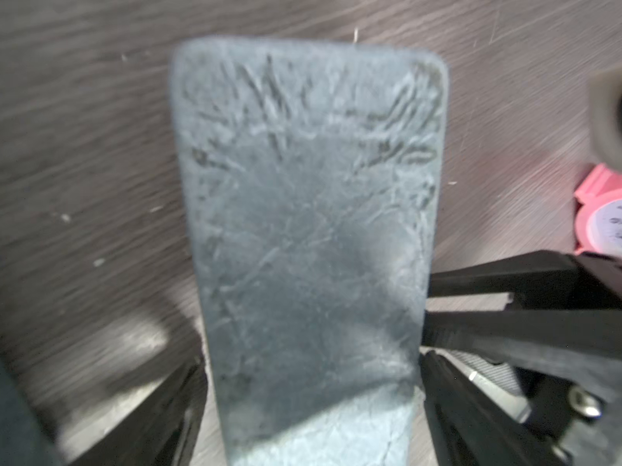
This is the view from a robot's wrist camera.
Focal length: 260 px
Depth of the lid at <306, 210> from the viewer, in centimeters? Tell me briefly. 6.4 cm, roughly.
Find the depth of the pink clock at <614, 218>. Measure in centimeters. Answer in a sentence. The pink clock at <614, 218> sits about 22.6 cm away.
If I'm looking through this camera, how far away is the spot at <184, 371>, in centimeters? Answer in a sentence. The spot at <184, 371> sits about 8.6 cm away.
